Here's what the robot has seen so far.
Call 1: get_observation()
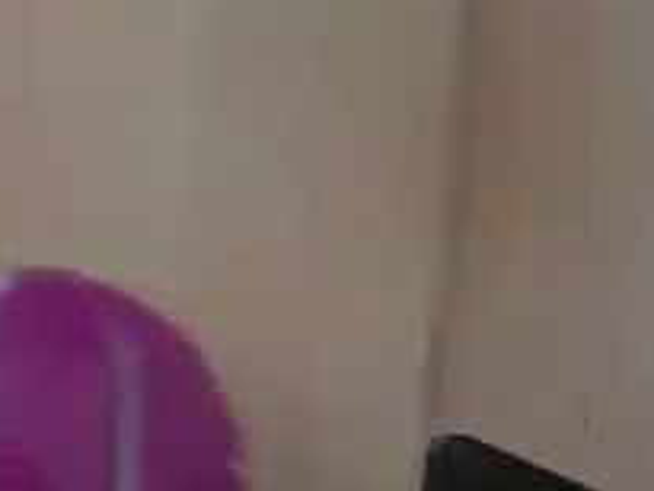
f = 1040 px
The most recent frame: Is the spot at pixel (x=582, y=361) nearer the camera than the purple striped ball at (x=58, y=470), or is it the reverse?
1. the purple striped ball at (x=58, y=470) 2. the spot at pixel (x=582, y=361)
1. the purple striped ball at (x=58, y=470)
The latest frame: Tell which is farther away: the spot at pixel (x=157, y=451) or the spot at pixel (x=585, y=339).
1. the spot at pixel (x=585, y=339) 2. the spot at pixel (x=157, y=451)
1. the spot at pixel (x=585, y=339)
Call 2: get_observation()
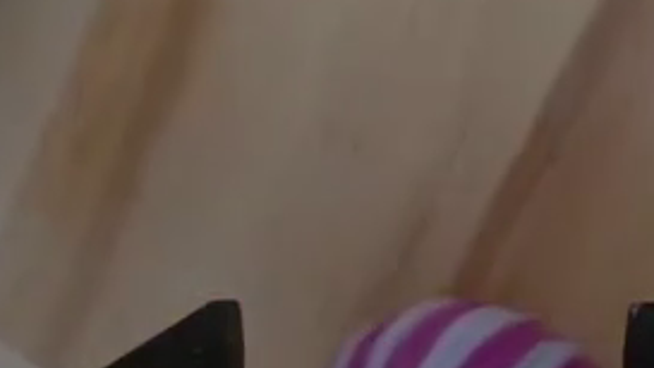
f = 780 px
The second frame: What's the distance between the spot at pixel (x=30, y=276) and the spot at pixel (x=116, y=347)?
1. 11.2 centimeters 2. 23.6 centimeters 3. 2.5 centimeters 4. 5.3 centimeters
3. 2.5 centimeters
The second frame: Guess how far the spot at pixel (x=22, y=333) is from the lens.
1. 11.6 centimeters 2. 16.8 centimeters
2. 16.8 centimeters
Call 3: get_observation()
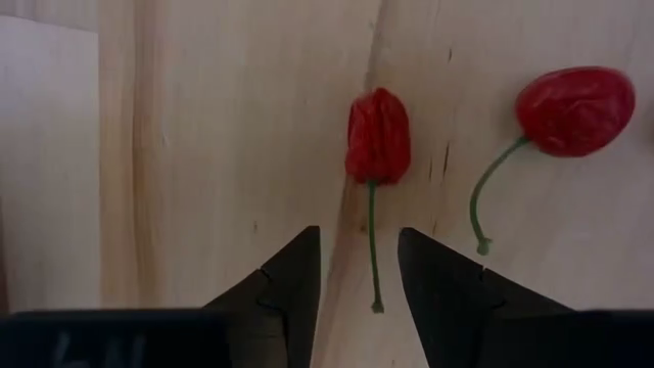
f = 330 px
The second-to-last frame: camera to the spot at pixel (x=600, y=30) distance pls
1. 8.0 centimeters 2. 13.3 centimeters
2. 13.3 centimeters
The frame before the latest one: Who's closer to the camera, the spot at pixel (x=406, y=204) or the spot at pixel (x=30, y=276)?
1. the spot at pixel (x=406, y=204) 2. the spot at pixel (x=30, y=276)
1. the spot at pixel (x=406, y=204)
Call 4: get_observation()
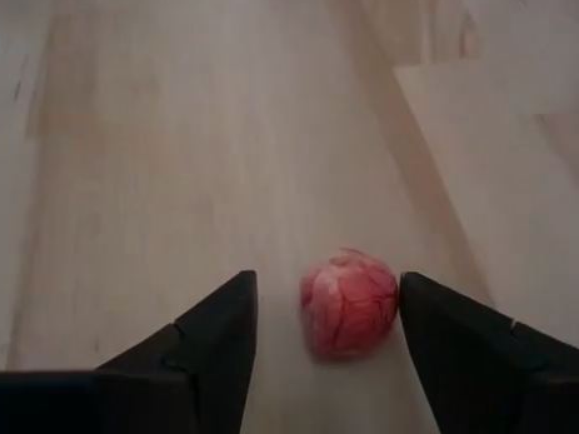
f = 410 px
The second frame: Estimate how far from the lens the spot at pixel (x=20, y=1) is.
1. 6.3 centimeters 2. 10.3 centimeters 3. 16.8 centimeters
3. 16.8 centimeters
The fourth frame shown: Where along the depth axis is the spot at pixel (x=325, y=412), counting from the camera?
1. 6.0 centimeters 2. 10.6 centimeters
2. 10.6 centimeters
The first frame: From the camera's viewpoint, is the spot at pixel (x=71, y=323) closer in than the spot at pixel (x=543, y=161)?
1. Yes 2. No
1. Yes
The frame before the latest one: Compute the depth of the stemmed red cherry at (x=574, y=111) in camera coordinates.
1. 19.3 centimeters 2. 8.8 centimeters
2. 8.8 centimeters
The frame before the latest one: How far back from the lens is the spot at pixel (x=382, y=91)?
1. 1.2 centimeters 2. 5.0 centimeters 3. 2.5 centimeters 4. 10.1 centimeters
4. 10.1 centimeters
